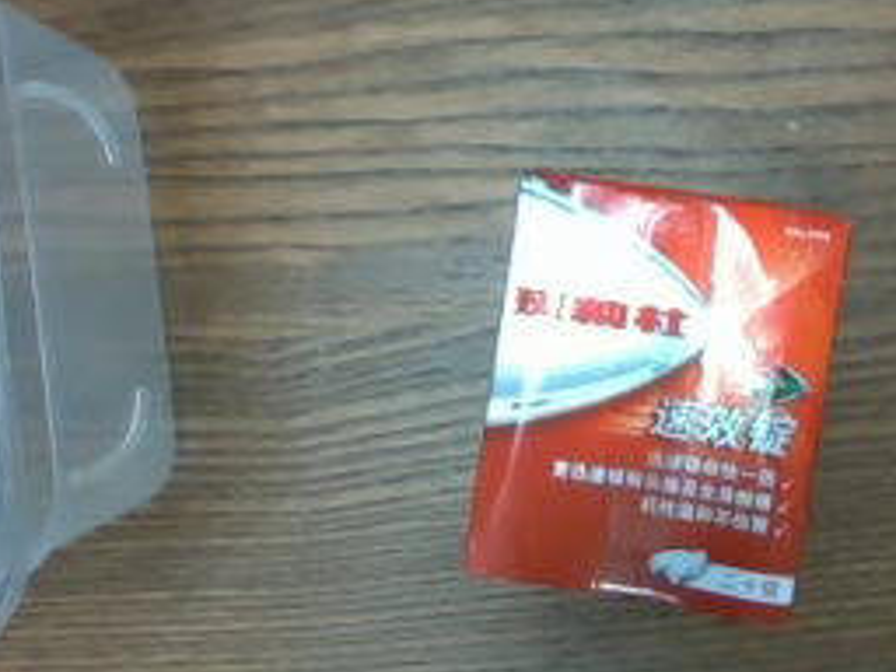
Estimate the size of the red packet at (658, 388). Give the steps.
Actual size ≈ 8.4 cm
Opposite edges: (628, 593), (688, 195)
Apparent size = sqrt((688 - 628)^2 + (593 - 195)^2) = 402 px
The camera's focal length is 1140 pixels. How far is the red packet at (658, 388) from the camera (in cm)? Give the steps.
Distance from the camera = focal length * actual size / apparent size = 1140 * 8.4 / 402 = 23.8 cm
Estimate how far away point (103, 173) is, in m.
0.26
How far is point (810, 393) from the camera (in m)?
0.23
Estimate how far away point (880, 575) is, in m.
0.27
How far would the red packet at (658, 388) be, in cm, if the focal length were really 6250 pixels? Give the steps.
Distance from the camera = focal length * actual size / apparent size = 6250 * 8.4 / 402 = 130.6 cm
